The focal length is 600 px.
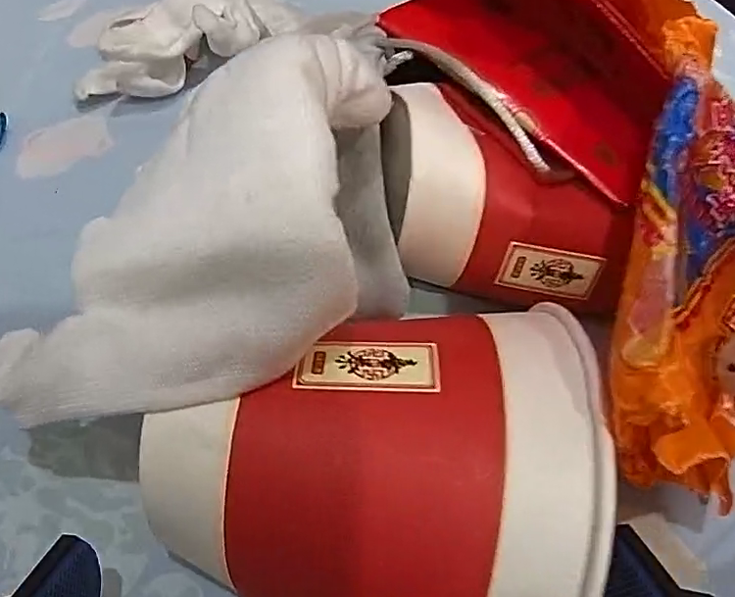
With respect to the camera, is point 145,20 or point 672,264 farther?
point 145,20

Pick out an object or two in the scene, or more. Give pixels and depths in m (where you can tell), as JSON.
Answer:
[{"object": "red box", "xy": [535, 64], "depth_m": 0.164}, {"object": "white glove", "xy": [193, 14], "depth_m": 0.207}, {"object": "orange wrapper", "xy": [681, 269]}, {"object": "red-and-white paper cup", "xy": [378, 475], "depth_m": 0.100}]

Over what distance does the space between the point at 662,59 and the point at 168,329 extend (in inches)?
5.25

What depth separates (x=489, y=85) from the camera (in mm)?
153

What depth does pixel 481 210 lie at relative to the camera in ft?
0.462

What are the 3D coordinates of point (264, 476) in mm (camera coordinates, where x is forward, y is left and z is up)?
(102, 18, -31)

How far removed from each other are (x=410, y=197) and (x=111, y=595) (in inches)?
4.51

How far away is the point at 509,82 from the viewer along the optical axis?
0.158 metres

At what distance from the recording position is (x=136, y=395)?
107 millimetres

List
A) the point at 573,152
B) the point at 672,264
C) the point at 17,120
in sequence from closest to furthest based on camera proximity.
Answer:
the point at 672,264 < the point at 573,152 < the point at 17,120

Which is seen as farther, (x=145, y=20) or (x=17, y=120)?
(x=17, y=120)

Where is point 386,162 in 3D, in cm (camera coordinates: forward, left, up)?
(14.7, -0.5, 3.4)

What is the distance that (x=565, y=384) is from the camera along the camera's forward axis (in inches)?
4.28

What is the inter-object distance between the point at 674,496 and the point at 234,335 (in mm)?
116

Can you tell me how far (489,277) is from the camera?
153 mm

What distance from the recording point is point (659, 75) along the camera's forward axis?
0.136 metres

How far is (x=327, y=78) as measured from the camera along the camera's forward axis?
0.372 feet

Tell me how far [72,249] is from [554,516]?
0.527 ft
